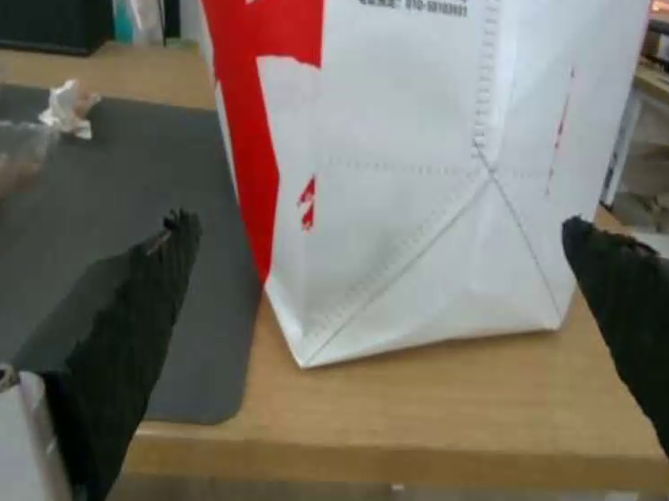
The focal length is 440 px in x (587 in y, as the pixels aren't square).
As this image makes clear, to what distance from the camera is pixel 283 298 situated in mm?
266

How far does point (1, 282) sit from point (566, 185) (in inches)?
14.44

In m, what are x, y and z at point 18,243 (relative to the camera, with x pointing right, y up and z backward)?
(-0.234, 0.004, -0.330)

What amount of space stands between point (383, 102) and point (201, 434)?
15.7cm

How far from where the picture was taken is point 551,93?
9.44 inches

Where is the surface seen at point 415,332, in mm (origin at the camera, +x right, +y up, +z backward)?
(49, -37, -269)

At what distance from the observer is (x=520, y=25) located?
22.6 cm

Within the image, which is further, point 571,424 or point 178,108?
point 178,108

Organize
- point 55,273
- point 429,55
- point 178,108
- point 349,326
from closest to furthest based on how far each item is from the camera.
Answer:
point 429,55
point 349,326
point 55,273
point 178,108

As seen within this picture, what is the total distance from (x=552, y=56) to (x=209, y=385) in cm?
23.3

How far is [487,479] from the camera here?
0.236m

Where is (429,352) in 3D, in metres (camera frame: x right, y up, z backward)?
(0.062, -0.049, -0.287)

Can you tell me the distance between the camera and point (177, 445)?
226mm

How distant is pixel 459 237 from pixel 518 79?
0.072 m

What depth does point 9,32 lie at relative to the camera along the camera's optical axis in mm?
644

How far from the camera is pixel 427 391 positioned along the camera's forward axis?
263mm

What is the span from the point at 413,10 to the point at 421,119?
41 millimetres

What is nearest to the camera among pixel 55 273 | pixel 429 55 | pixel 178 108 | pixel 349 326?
pixel 429 55

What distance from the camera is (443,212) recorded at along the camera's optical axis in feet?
0.806

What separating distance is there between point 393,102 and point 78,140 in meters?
0.387

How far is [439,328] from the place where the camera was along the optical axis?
272 mm

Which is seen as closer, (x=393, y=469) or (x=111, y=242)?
(x=393, y=469)
